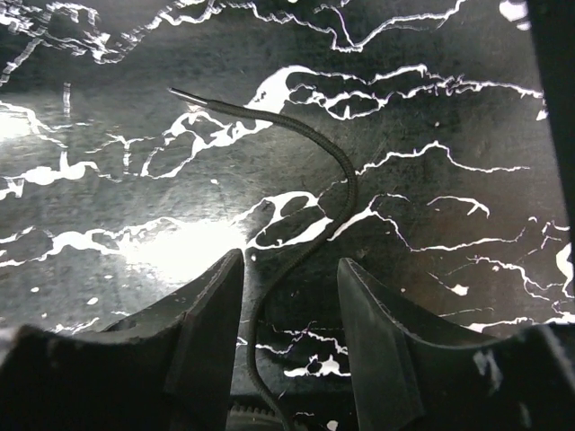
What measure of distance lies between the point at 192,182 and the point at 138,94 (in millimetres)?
47

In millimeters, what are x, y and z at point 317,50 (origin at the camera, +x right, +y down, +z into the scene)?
(12, -74, 153)

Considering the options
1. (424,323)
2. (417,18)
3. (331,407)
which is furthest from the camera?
(331,407)

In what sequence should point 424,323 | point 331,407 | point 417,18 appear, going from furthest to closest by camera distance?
point 331,407, point 417,18, point 424,323

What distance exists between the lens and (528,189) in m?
0.154

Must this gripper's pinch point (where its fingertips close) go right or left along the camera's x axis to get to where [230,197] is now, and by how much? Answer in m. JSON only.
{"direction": "left", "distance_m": 0.026}

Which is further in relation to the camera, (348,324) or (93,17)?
(93,17)

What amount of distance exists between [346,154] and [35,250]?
158 millimetres

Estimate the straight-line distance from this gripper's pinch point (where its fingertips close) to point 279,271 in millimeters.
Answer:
17

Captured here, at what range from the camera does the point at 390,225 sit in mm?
159

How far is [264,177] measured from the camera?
0.160 meters

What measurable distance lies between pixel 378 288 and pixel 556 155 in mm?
112

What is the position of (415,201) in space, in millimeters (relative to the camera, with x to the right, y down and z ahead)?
(56, -8, 157)

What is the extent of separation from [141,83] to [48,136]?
0.052 meters

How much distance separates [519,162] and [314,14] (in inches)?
4.34

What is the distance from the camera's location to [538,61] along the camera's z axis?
14.8cm

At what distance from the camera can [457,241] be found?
0.158 m

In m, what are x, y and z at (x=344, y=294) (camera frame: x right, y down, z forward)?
(0.020, 0.028, 0.133)

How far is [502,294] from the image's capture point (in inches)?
6.29

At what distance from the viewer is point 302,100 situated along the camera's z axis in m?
0.155

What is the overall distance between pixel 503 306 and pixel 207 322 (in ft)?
0.454

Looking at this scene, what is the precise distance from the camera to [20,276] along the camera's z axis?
17.3 centimetres

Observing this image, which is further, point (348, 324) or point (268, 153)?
point (268, 153)

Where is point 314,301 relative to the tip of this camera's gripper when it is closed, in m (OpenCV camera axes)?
(0.013, 0.019, 0.016)

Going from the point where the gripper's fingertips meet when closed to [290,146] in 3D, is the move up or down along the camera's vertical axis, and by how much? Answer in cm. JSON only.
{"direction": "up", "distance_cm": 5.2}

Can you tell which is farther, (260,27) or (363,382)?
(260,27)

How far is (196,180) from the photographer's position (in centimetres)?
16.2
